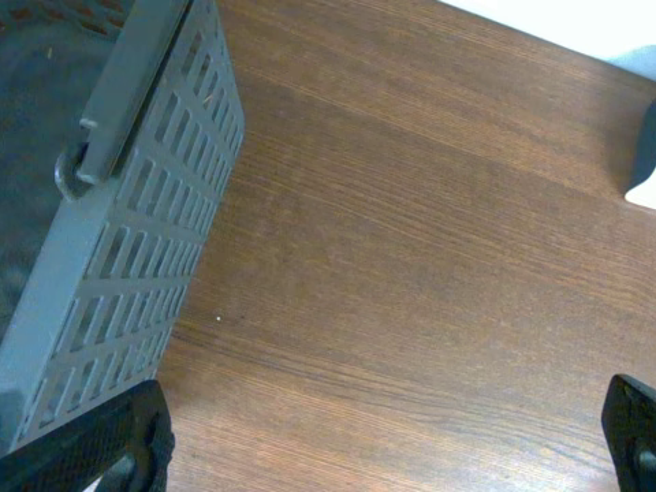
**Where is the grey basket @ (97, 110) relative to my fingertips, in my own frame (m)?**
The move is 0.111m left, 0.045m up and 0.102m forward.

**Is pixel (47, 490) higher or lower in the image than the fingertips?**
In the image, pixel (47, 490) appears lower than the fingertips.

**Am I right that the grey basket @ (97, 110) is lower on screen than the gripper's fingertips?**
No.

